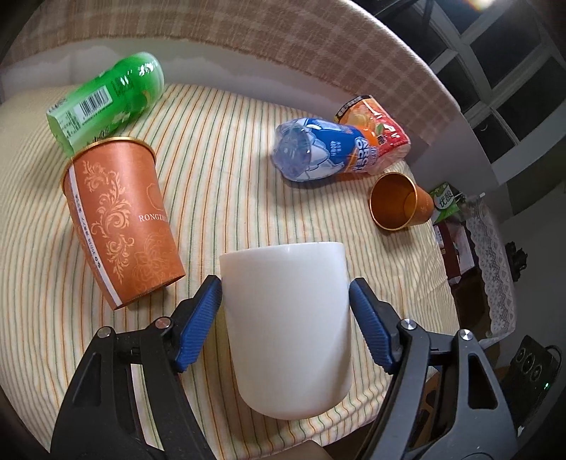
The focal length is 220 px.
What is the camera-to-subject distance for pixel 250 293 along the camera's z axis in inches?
3.73

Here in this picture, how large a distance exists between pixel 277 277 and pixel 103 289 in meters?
0.091

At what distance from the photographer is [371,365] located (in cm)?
17.4

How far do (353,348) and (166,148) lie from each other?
260 millimetres

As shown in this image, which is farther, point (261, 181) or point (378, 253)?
point (378, 253)

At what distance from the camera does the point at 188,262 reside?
14.7 cm

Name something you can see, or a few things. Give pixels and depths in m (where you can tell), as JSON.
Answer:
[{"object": "green bottle", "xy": [106, 103]}, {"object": "orange packet", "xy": [379, 131], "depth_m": 0.242}, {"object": "white cup", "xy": [288, 326], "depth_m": 0.087}, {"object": "blue bottle", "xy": [318, 152], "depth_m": 0.184}, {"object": "small copper cup", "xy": [398, 202], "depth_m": 0.270}, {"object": "striped tablecloth", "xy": [226, 170], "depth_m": 0.198}]

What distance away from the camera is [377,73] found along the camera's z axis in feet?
0.839

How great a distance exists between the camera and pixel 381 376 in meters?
0.173

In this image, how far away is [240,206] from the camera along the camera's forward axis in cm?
18.7

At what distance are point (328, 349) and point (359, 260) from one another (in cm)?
15.2

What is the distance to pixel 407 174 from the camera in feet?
1.256

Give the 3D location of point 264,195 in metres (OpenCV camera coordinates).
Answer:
(-0.018, -0.027, 0.204)

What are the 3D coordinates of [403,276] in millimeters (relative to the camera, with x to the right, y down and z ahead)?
(149, 65, 237)

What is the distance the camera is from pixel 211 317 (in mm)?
97

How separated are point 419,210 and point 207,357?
261mm

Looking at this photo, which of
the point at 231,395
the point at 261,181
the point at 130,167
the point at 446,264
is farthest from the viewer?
the point at 446,264

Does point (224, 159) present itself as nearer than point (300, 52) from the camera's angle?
Yes
